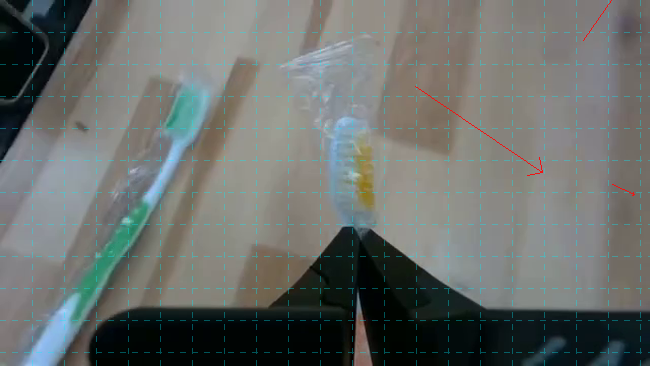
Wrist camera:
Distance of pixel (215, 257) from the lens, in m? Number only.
0.164
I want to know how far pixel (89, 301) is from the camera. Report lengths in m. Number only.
0.151
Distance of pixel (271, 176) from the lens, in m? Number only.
0.175
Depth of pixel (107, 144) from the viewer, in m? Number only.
0.177
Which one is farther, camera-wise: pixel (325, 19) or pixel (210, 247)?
pixel (325, 19)
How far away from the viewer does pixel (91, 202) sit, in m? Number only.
0.169
